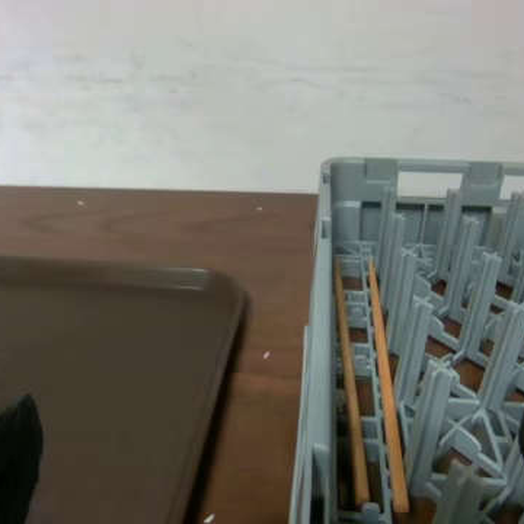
> Relative to the gripper, is the dark brown serving tray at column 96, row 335 on the left? Return a boolean.
True
> What's the distance from the claw tips to the chopstick at column 390, row 419?
Approximately 205mm.
> What's the approach distance from the fingertips to the dark brown serving tray?
Approximately 242mm.
